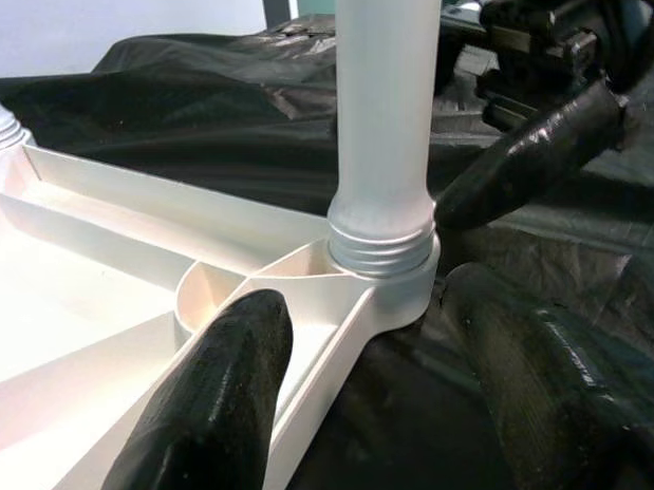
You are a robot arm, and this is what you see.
Taking depth into account, what's the distance between pixel (606, 130) and pixel (307, 440)?
169 millimetres
So how far away from us is pixel (538, 443) in this picture?
65 millimetres
I need to know which is nearer the camera, pixel (398, 15) or pixel (363, 188).
pixel (398, 15)
Work out whether pixel (606, 130) or pixel (333, 443) is the more distant one.
pixel (333, 443)
Estimate how far pixel (538, 443) lies from pixel (398, 15) in the physical scene.
145 millimetres
Of pixel (307, 440) and pixel (396, 271), which lies nearer to the camera?
pixel (307, 440)
how far apart pixel (396, 271) and pixel (363, 188)
44 millimetres
